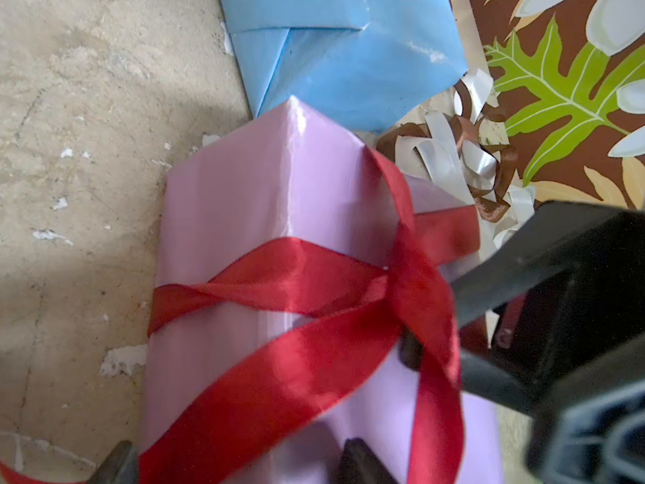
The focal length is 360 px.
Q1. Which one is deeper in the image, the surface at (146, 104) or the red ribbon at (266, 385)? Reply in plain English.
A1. The surface at (146, 104), I'd say.

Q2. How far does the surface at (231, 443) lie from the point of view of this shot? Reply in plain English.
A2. Its depth is about 8.3cm.

